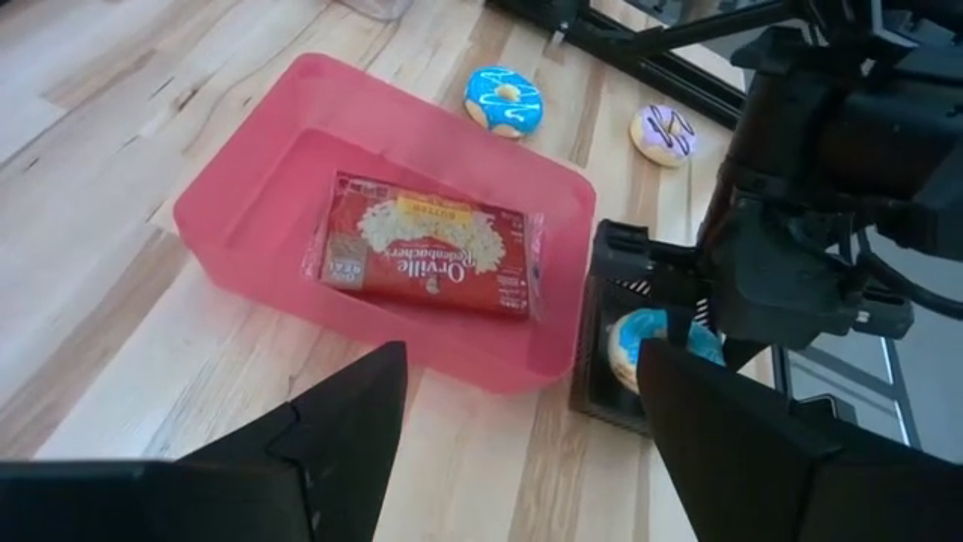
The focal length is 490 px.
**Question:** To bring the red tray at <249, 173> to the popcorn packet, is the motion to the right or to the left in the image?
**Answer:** right

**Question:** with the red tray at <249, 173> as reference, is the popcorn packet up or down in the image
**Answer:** down

